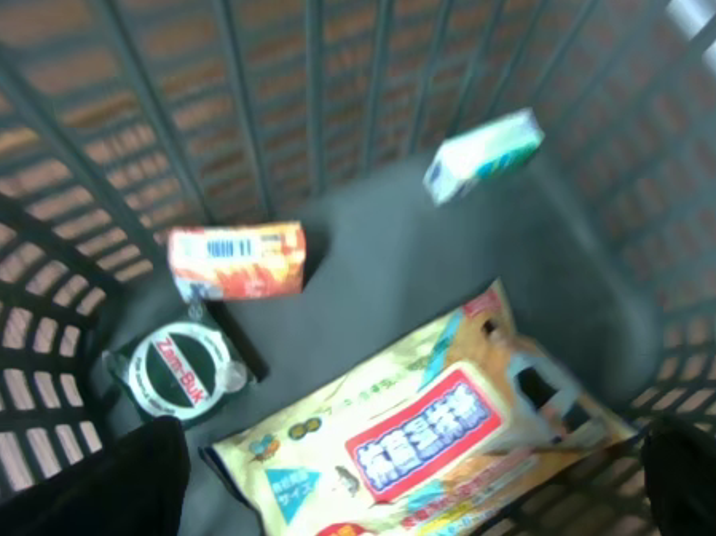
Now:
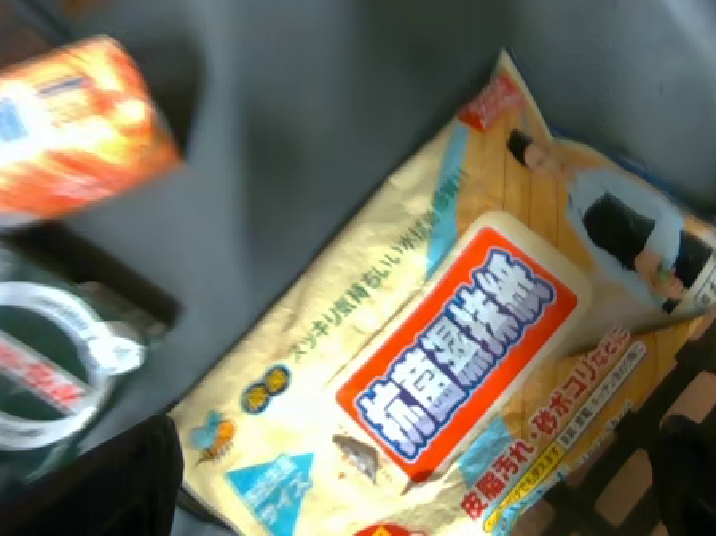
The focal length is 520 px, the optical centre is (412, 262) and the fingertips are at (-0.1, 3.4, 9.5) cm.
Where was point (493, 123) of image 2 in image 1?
[477, 314]
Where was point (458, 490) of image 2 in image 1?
[401, 514]
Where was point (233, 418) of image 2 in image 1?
[280, 440]
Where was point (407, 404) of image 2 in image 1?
[385, 459]
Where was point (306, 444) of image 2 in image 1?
[319, 466]
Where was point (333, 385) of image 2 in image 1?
[345, 437]
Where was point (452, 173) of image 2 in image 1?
[447, 336]
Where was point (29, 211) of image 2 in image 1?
[225, 292]
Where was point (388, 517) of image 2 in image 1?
[354, 520]
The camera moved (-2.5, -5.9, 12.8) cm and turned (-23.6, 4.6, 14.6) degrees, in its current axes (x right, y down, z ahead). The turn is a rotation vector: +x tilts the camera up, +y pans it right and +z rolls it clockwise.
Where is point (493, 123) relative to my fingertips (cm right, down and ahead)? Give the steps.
Match in image 1: (477, 314)
Lens distortion: small
Without the rotation = (477, 314) rotated by (23.6, -4.6, -14.6) degrees = (420, 83)
Parallax in x = 420 − 493 = -73 px
Pixels from centre = 420 − 412 = 8 px
Depth = (focal length × move right − pixels from centre × move ahead) ÷ parallax = (520 × (-2.5) − 8 × 12.8) ÷ (-73) = (-1300 − 102.4) ÷ (-73) = -1402.4 ÷ (-73) = 19.2 cm
Right of the camera = (x − centre x) × depth ÷ focal length = (493 − 412) × 19.2 ÷ 520 = 3.0 cm
Down from the camera = (y − centre y) × depth ÷ focal length = (123 − 262) × 19.2 ÷ 520 = -5.1 cm
Offset = (right, down, depth) − fingertips = (3.0, -5.1, 19.2) − (-0.1, 3.4, 9.5) = (3.1, -8.5, 9.7) cm
Is that point where the fingertips would close? no
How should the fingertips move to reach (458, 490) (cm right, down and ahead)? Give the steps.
Match in image 1: (401, 514)
Lens distortion: small
Without the rotation = (401, 514) rotated by (23.6, -4.6, -14.6) degrees = (394, 285)
Parallax in y = 285 − 490 = -205 px
Pixels from centre = 285 − 262 = 23 px
Depth = (focal length × move down − pixels from centre × move ahead) ÷ parallax = (520 × (-5.9) − 23 × 12.8) ÷ (-205) = (-3068 − 294.4) ÷ (-205) = -3362.4 ÷ (-205) = 16.4 cm
Right of the camera = (x − centre x) × depth ÷ focal length = (458 − 412) × 16.4 ÷ 520 = 1.5 cm
Down from the camera = (y − centre y) × depth ÷ focal length = (490 − 262) × 16.4 ÷ 520 = 7.2 cm
Offset = (right, down, depth) − fingertips = (1.5, 7.2, 16.4) − (-0.1, 3.4, 9.5) = (1.6, 3.8, 6.9) cm
Is that point where the fingertips would close? no
